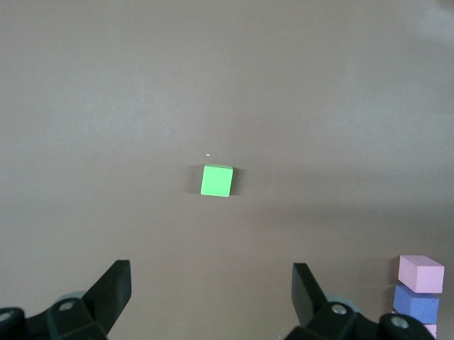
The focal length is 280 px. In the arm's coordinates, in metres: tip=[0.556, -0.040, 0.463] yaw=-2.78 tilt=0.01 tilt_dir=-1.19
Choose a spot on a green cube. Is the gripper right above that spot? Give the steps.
Green cube: pixel (216, 182)
Where the gripper would land: (224, 186)
Error right in the picture ≈ -0.017 m
Error up in the picture ≈ 0.010 m
Picture right, in the arm's axes = (cos(yaw), sin(yaw)) = (cos(-2.78), sin(-2.78)) = (-0.935, -0.354)
Picture up, in the arm's axes = (-sin(yaw), cos(yaw)) = (0.354, -0.935)
Move = error right · picture right + error up · picture up = -0.017 · (-0.935, -0.354) + 0.010 · (0.354, -0.935) = (0.019, -0.003) m
Target = tip + move = (0.556, -0.040) + (0.019, -0.003) = (0.575, -0.043) m
Length of the move = √(0.019² + (-0.003)²) = 0.019 m
Lined up (within 0.02 m)? 0.019 < 0.02, so yes
